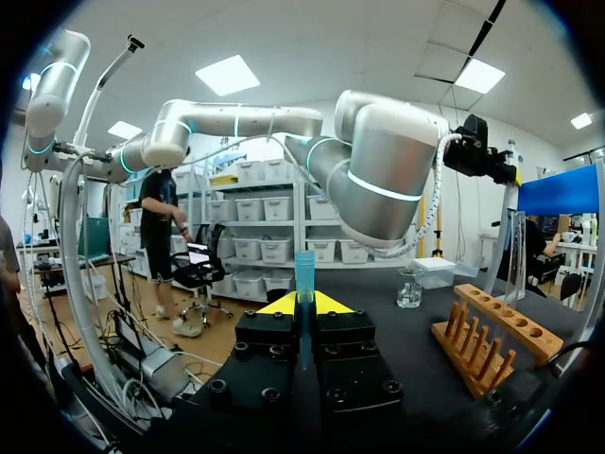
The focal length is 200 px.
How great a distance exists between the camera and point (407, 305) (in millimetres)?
376

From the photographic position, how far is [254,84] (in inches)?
76.65

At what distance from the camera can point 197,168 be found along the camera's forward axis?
2.33 meters

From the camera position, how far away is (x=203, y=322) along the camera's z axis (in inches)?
57.96

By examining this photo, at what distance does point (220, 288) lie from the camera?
2.11 meters

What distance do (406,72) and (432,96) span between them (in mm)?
676

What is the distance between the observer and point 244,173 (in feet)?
6.77

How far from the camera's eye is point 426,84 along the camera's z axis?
5.698ft

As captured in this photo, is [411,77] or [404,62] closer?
[404,62]

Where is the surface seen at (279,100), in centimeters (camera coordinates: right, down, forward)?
(-37.7, -167.9, 242.0)

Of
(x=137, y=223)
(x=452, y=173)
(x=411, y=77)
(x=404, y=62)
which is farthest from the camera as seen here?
(x=137, y=223)

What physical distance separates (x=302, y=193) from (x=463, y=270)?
1604mm

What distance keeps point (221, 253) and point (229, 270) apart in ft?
1.25

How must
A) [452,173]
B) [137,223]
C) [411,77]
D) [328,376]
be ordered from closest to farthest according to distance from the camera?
[328,376] → [411,77] → [452,173] → [137,223]

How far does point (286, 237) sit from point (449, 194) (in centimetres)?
210.5

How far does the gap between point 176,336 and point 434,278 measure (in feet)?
6.01

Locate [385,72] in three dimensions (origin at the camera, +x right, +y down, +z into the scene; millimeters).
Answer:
(912, -1714, 1702)

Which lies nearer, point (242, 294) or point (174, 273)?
point (174, 273)

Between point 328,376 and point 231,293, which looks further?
point 231,293

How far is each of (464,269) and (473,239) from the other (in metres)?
2.28

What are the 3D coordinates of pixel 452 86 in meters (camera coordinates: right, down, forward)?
(1.877, -1.724, 1.592)

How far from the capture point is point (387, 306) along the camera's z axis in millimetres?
404

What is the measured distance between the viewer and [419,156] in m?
0.17
